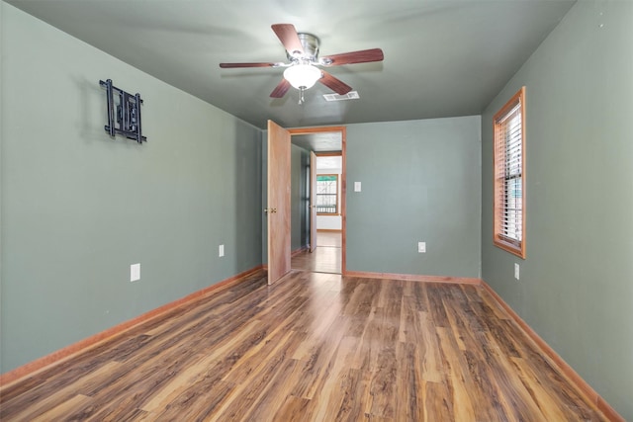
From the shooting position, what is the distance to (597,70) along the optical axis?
1494 millimetres

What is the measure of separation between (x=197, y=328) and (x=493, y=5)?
9.58 ft

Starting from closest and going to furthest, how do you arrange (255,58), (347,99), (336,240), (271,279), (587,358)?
(587,358), (255,58), (347,99), (271,279), (336,240)

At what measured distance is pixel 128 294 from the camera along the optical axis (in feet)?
7.91

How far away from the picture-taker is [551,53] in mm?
1935

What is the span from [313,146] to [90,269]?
181 inches

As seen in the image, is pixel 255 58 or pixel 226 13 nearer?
pixel 226 13

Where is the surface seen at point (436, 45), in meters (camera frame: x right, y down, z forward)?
(0.82, -1.13, 2.07)

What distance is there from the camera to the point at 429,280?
394 cm

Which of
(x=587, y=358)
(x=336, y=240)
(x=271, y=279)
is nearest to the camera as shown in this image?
(x=587, y=358)

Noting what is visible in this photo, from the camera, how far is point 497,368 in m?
1.84

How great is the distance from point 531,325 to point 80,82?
11.9 ft

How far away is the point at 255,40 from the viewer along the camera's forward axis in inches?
78.9

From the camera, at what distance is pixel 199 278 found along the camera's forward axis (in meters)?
3.25

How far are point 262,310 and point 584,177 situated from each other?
2537 millimetres

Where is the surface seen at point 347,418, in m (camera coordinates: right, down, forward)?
(0.15, 0.97, 1.42)

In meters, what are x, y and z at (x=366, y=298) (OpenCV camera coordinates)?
(0.53, 0.93, 3.21)

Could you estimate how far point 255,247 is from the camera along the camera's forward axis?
4.45m

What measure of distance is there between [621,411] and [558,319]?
0.61 meters

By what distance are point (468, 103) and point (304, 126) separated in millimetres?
2128

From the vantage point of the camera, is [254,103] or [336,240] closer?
[254,103]

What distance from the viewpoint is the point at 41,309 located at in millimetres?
1830

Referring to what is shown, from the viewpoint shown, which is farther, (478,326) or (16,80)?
(478,326)
